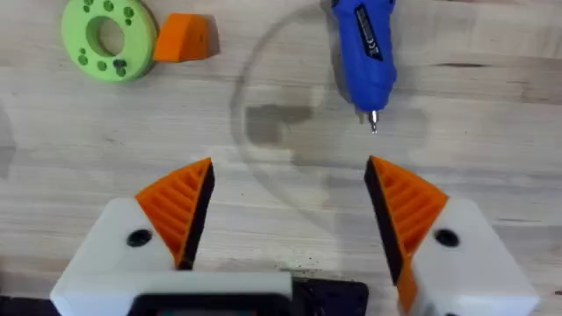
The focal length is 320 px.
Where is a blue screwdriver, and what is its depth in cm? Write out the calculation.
Location: (362, 14)
Opposite edges: (343, 66), (393, 65)
Apparent span = √((393 − 343)² + (66 − 65)²) = 50 px
Real span ≈ 4.5 cm
Depth = focal length × real span / apparent span = 320 × 4.5 / 50 = 28.8 cm
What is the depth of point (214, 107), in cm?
35.0
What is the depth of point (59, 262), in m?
0.425
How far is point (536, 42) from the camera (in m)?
0.318
